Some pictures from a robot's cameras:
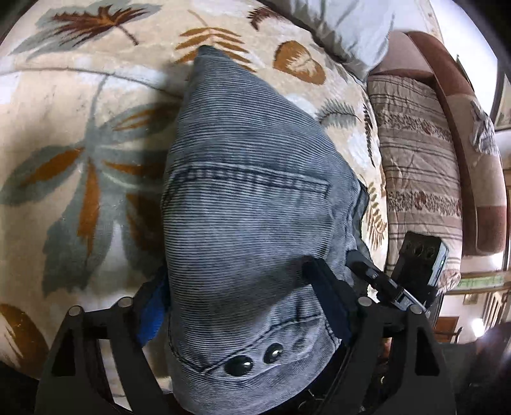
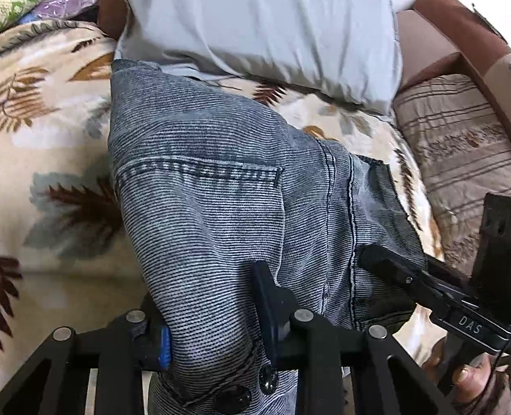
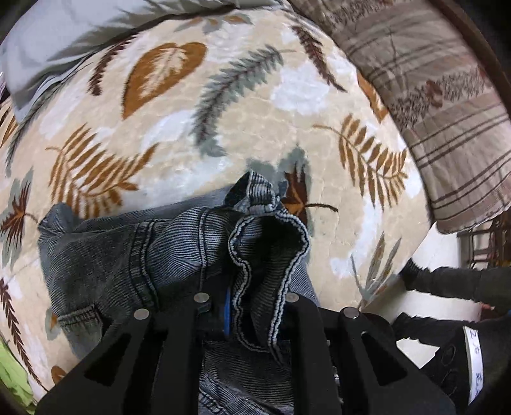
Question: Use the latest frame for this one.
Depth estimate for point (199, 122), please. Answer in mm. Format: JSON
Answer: {"value_mm": 207}

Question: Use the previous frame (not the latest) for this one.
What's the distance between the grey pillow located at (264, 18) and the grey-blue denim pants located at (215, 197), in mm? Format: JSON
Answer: {"value_mm": 374}

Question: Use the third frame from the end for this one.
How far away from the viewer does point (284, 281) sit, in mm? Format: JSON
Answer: {"value_mm": 102}

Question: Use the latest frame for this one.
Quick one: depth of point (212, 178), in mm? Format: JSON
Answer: {"value_mm": 196}

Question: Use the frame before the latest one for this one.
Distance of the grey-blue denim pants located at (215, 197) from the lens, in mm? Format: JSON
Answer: {"value_mm": 110}

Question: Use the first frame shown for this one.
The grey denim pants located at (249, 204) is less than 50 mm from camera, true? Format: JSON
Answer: {"value": false}

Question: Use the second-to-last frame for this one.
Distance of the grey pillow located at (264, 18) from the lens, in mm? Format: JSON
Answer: {"value_mm": 326}

